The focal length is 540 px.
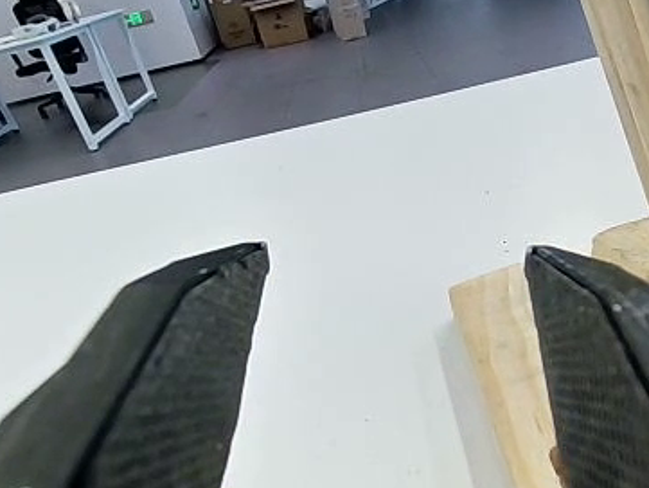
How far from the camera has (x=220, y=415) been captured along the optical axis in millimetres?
82

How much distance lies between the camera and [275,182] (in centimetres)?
47.4

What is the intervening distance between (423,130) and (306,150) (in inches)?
4.44

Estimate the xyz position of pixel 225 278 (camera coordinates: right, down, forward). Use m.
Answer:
(-0.014, 0.005, 0.084)

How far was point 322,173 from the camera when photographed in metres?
0.461

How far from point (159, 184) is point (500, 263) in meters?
0.365

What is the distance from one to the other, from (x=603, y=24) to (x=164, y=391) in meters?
0.181

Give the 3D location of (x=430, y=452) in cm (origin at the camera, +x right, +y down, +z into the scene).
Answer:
(3.9, 7.7, 19.9)

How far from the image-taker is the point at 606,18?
0.553ft

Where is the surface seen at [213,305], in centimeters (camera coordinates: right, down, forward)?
(-1.5, 0.9, 8.0)

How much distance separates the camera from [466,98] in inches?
20.51

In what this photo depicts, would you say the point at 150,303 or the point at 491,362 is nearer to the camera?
the point at 150,303

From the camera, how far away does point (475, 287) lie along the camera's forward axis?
0.233 meters

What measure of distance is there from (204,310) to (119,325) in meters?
0.012

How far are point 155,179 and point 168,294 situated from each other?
1.663 feet

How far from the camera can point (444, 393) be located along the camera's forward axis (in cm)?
22.1

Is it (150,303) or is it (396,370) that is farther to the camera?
(396,370)

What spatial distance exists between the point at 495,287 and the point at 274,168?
0.309m

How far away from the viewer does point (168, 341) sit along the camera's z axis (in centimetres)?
6.9

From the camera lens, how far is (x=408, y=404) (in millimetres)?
222
